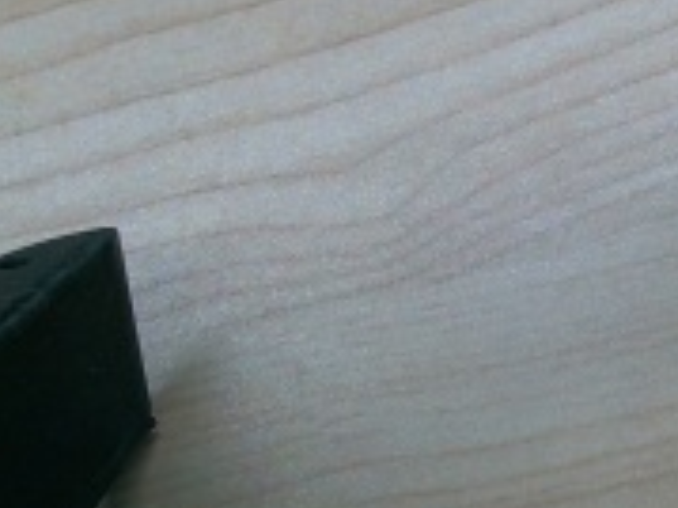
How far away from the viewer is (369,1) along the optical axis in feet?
0.384

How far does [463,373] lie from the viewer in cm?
9.4

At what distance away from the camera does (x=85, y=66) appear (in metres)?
0.119

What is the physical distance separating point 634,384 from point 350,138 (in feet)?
0.157

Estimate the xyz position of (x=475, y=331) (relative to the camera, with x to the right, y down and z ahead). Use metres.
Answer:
(0.016, 0.009, 0.096)

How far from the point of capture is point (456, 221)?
102 mm

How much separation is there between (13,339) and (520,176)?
6.1 cm

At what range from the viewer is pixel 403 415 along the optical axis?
0.093 metres

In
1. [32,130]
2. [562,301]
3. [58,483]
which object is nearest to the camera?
[58,483]

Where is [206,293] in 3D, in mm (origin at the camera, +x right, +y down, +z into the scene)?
(-15, 5, 103)

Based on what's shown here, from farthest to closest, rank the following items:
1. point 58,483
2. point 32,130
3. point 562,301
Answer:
point 32,130
point 562,301
point 58,483

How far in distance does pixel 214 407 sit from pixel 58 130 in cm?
4.4

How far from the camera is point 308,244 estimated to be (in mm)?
103

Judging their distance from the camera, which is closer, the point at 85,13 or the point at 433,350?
the point at 433,350

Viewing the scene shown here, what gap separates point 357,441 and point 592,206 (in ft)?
0.133

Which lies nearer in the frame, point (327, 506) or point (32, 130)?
point (327, 506)

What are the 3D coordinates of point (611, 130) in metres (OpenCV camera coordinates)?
(0.036, -0.016, 0.104)

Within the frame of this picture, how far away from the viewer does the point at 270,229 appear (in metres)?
0.105

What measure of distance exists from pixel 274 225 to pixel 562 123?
0.039 meters

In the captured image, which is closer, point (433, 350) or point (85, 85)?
point (433, 350)

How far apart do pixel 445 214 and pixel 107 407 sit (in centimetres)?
4.5

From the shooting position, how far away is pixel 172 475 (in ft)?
0.310

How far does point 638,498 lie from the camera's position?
0.085 metres
